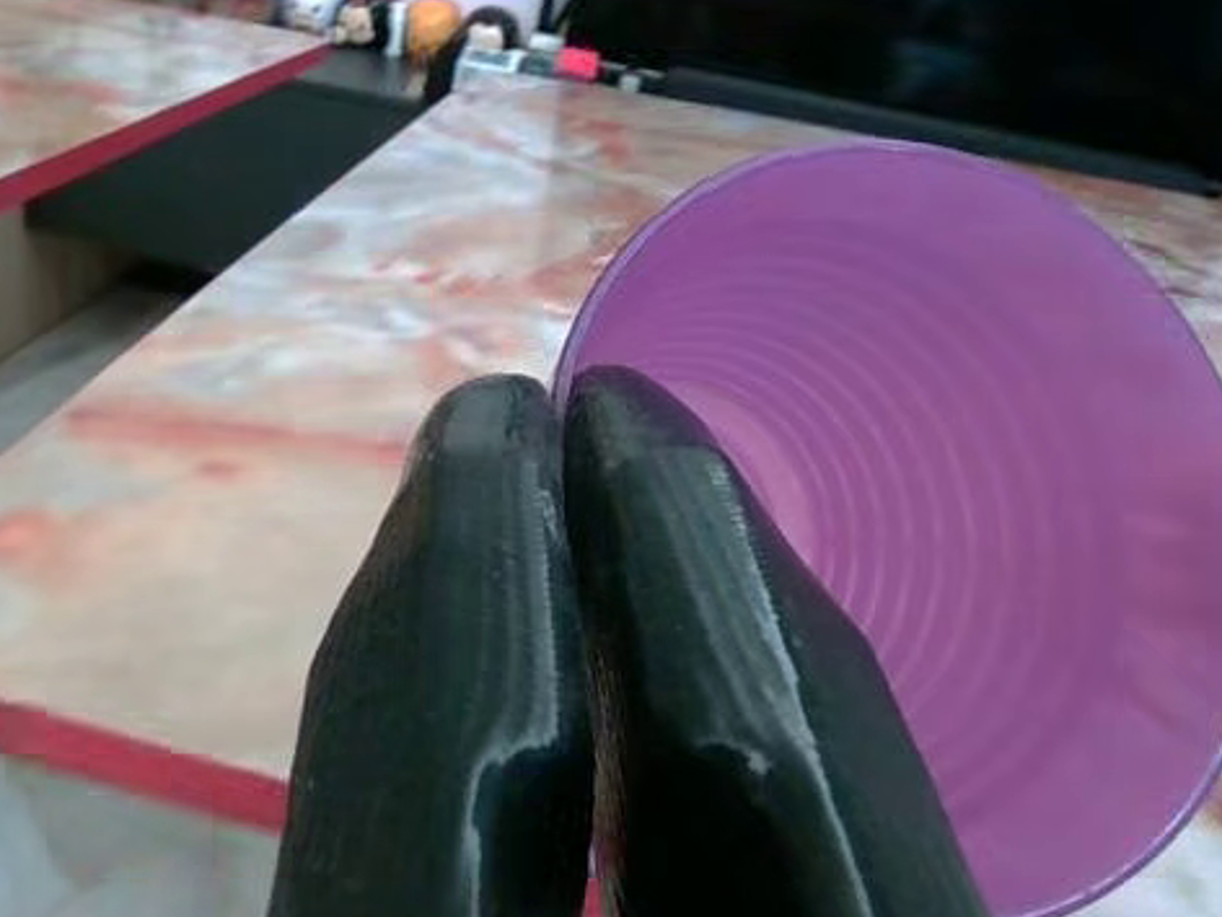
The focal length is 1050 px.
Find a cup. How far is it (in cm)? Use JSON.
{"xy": [951, 493], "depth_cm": 13.9}
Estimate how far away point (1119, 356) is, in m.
0.117
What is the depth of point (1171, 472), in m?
0.113
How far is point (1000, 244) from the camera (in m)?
0.121
